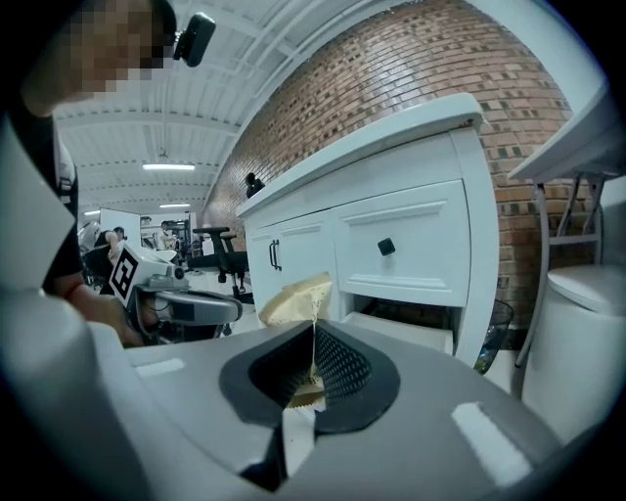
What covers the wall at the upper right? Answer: The wall there is covered in reddish-brown brick.
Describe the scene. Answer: A gripper is in front of a white cabinet with dark handles, set against a brick wall in a large room with a white ceiling. A person stands close by on the left, and office chairs and other people are visible in the background. A white bin and a wire basket are on the right.
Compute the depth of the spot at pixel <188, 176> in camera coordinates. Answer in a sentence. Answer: Looking through the camera, the spot at pixel <188, 176> is about 319.7 cm away.
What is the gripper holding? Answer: It is holding a thin, crinkled tan item that looks like a packet or wrapper.
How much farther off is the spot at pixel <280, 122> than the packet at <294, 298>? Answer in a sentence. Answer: The depth offset of the spot at pixel <280, 122> relative to the packet at <294, 298> is 106.4 cm.
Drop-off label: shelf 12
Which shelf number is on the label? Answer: Shelf 12
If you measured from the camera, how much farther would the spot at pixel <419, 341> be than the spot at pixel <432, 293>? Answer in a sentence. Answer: The range offset of the spot at pixel <419, 341> beyond the spot at pixel <432, 293> is 4.4 cm.
